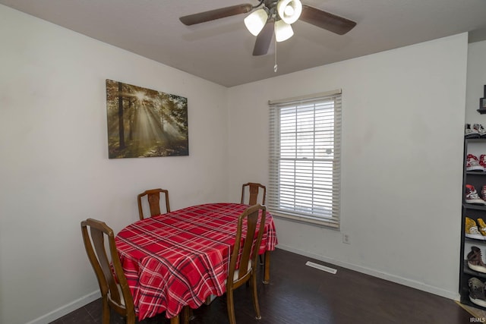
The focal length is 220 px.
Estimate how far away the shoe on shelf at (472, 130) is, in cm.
200.0
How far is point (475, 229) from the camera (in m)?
2.03
